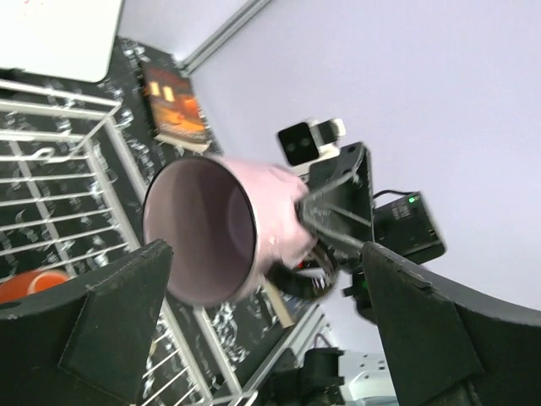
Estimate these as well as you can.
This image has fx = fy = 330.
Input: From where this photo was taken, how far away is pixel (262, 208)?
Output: approximately 0.178 m
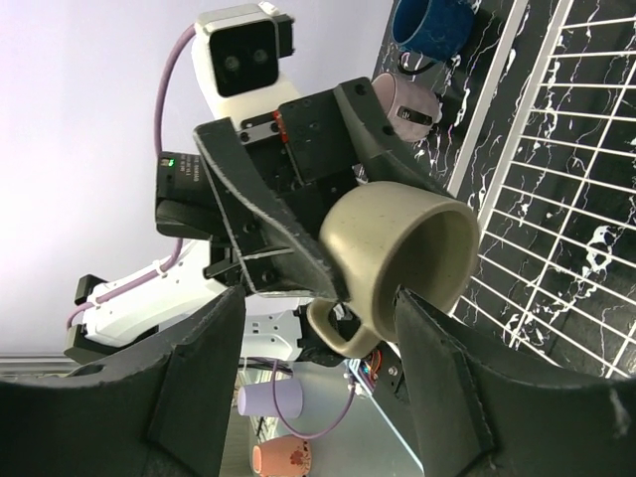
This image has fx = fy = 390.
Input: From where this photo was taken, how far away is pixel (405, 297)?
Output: approximately 0.129 m
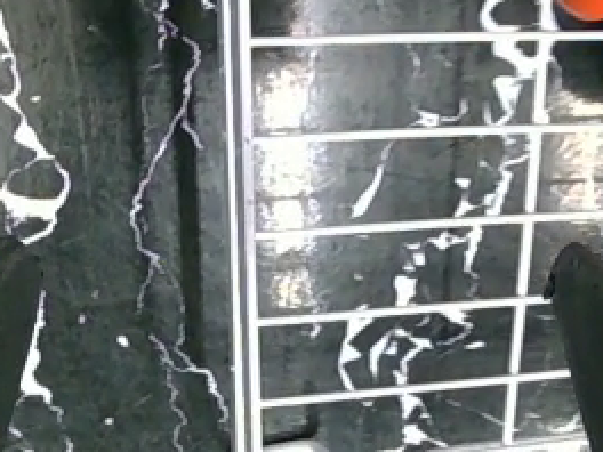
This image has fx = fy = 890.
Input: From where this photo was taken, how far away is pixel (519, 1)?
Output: approximately 0.270 m
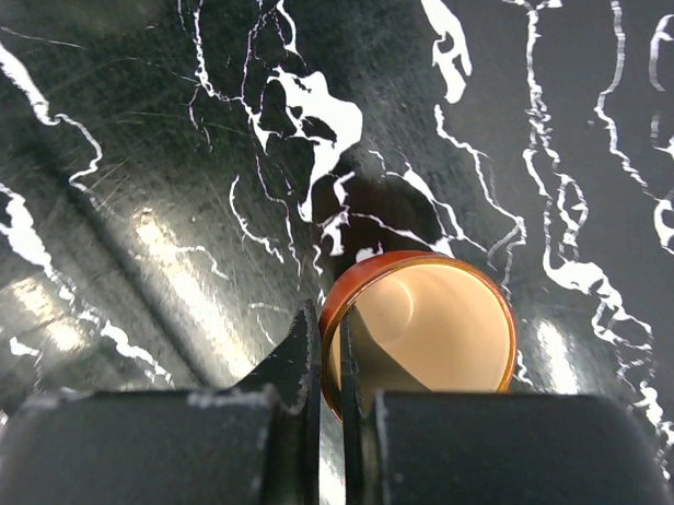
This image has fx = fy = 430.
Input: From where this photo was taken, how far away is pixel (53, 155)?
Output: approximately 0.157 m
